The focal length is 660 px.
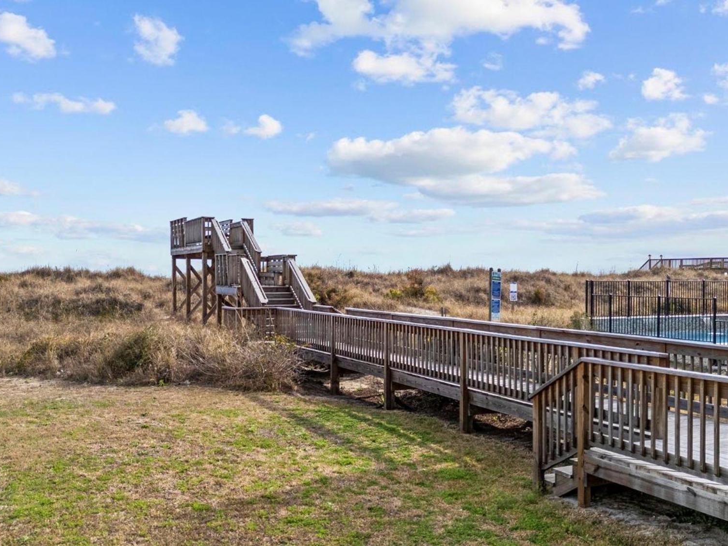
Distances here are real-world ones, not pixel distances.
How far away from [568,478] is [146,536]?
369 centimetres

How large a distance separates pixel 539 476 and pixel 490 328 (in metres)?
5.34

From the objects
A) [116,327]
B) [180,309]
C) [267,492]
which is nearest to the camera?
[267,492]

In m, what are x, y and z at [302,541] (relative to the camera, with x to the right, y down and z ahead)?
(-0.49, 2.11, 5.21)

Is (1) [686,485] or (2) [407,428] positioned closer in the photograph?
(1) [686,485]

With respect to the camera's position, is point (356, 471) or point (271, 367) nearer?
point (356, 471)

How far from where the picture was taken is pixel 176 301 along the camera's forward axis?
95.5ft

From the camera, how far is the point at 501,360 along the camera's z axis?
8711 millimetres

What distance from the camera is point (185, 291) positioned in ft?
106

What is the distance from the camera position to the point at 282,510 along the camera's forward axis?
5.86 metres

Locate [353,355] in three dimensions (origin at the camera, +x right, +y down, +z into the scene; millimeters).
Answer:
(-192, 1520, 12141)

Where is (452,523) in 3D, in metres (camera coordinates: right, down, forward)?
(0.74, 2.10, 5.55)

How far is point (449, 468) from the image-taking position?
720 centimetres

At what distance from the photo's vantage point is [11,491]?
21.4 feet

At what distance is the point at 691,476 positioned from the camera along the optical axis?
5.16 m

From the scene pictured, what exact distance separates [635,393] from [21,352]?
13956 millimetres

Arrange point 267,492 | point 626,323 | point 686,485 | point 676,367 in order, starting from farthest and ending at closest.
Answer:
point 626,323
point 676,367
point 267,492
point 686,485

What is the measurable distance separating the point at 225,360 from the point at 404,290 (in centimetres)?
1763

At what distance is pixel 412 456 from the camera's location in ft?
25.2

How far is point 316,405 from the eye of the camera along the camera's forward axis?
10766 mm

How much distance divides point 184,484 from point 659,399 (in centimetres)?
453

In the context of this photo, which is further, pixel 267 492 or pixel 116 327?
pixel 116 327

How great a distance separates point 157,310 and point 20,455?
1928 cm
